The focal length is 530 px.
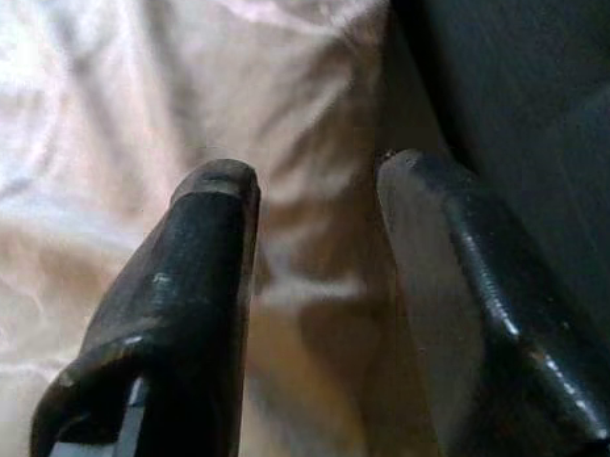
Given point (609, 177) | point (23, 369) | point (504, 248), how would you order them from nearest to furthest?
1. point (504, 248)
2. point (23, 369)
3. point (609, 177)

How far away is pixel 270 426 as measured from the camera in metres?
0.192

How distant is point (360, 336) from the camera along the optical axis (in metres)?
0.247

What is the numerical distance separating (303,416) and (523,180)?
0.216 m

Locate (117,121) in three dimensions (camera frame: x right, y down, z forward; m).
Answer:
(-0.094, -0.054, 0.263)

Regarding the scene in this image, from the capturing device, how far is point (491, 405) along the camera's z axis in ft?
0.202

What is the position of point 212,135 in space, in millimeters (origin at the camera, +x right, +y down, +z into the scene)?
(-46, -46, 259)

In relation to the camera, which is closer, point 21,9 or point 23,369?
point 23,369

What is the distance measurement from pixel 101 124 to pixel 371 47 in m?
0.166

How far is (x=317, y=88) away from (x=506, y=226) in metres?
0.232

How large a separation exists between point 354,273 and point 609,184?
5.43 inches

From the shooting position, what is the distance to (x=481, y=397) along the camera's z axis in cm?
6.2

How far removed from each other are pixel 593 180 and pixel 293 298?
0.175 m

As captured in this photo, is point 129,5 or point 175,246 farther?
point 129,5

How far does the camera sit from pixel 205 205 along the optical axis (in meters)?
0.075

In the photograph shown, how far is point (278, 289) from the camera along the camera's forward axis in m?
0.218

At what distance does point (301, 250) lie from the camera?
238 mm

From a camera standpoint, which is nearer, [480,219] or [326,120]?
[480,219]

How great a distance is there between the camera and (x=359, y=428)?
0.221 meters

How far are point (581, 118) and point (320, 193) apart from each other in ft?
0.486

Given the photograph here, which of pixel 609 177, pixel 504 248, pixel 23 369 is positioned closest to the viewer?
pixel 504 248

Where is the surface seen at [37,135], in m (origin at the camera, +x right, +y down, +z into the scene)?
(-0.133, -0.046, 0.260)

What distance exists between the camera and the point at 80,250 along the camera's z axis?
0.718ft
